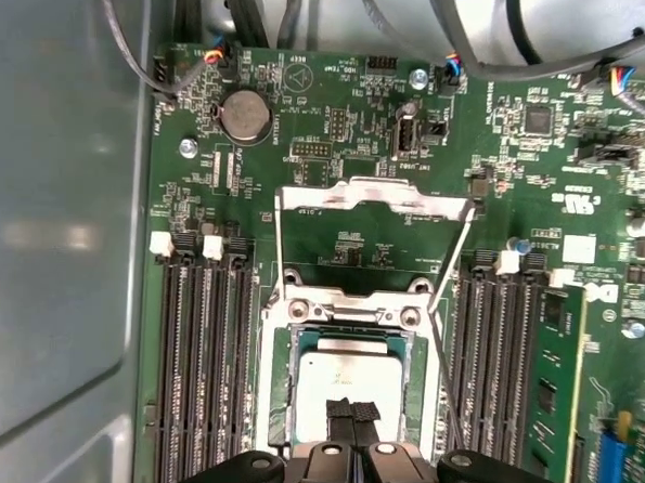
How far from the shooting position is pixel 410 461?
0.104 m

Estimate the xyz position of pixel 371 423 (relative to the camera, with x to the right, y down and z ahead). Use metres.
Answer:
(0.015, 0.058, 0.134)

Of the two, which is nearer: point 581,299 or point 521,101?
point 581,299

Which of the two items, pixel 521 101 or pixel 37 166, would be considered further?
pixel 521 101

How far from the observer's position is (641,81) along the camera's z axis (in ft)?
0.593

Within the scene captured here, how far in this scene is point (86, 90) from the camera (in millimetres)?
140

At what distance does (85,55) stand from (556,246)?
192 mm

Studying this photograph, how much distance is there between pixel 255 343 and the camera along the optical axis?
0.182 meters

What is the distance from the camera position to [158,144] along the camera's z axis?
184mm

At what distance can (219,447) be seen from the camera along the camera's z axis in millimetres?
183

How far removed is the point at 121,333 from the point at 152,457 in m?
0.059

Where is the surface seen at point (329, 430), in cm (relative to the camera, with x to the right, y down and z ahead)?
(0.2, 5.8, 13.0)

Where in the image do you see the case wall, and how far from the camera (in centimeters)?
[54, 201], 12.7 centimeters

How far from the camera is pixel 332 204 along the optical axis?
135 mm

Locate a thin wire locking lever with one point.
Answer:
(448, 274)

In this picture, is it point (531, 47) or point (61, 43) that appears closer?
point (61, 43)

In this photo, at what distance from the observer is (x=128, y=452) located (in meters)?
0.184

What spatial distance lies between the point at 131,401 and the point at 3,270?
0.097m

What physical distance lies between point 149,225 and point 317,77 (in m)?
0.096

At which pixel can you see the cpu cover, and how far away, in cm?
[369, 195], 13.0 cm
